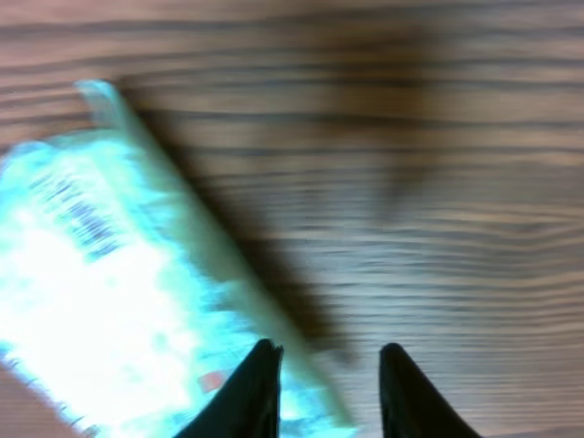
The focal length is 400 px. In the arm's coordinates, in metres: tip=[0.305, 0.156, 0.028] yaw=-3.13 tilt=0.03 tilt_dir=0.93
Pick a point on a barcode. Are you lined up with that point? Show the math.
Barcode: pixel (67, 201)
Where the gripper would land: (342, 278)
Error right in the image ≈ -0.068 m
Error up in the image ≈ 0.034 m
Image right, in the arm's axes = (cos(yaw), sin(yaw)) = (cos(-3.13), sin(-3.13)) = (-1.000, -0.012)
Image up, in the arm's axes = (-sin(yaw), cos(yaw)) = (0.012, -1.000)
Move = error right · image right + error up · image up = -0.068 · (-1.000, -0.012) + 0.034 · (0.012, -1.000) = (0.068, -0.033) m
Target = tip + move = (0.305, 0.156) + (0.068, -0.033) = (0.373, 0.123) m
Length of the move = √(0.068² + (-0.033)²) = 0.076 m
Lined up (within 0.02 m)? 0.076 ≥ 0.02, so no
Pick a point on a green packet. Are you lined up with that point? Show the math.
Green packet: pixel (113, 302)
Where the gripper would land: (342, 278)
Error right in the image ≈ -0.059 m
Error up in the image ≈ 0.008 m, after correcting for the viewing angle (in raw pixels, the point is below the landing spot)
Image right, in the arm's axes = (cos(yaw), sin(yaw)) = (cos(-3.13), sin(-3.13)) = (-1.000, -0.012)
Image up, in the arm's axes = (-sin(yaw), cos(yaw)) = (0.012, -1.000)
Move = error right · image right + error up · image up = -0.059 · (-1.000, -0.012) + 0.008 · (0.012, -1.000) = (0.059, -0.007) m
Target = tip + move = (0.305, 0.156) + (0.059, -0.007) = (0.364, 0.149) m
Length of the move = √(0.059² + (-0.007)²) = 0.059 m
Lined up (within 0.02 m)? 0.059 ≥ 0.02, so no
